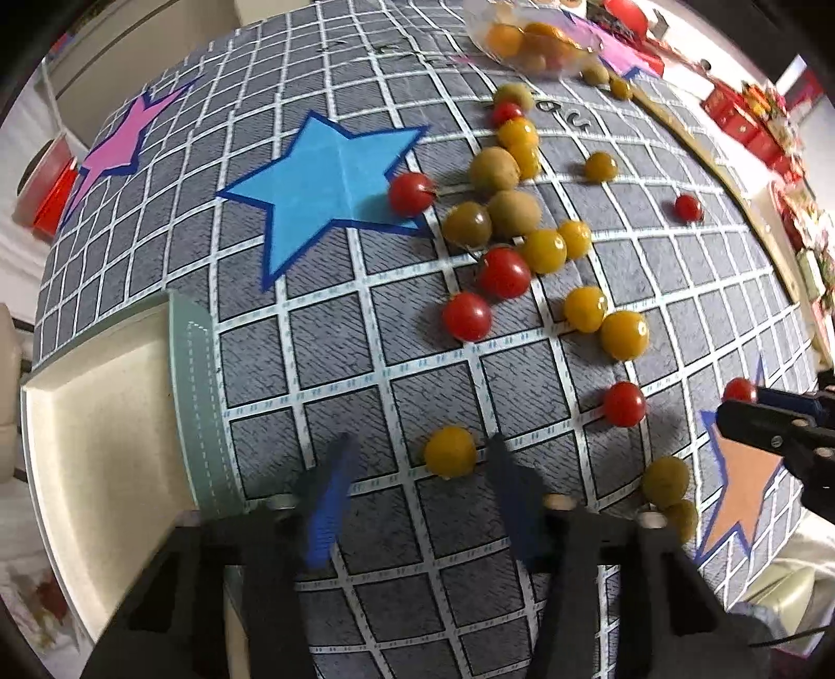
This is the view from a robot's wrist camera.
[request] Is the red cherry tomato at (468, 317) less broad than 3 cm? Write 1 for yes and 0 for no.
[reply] 1
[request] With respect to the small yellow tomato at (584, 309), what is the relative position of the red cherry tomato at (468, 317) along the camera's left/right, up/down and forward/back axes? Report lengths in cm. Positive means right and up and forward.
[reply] (-5, 0, 0)
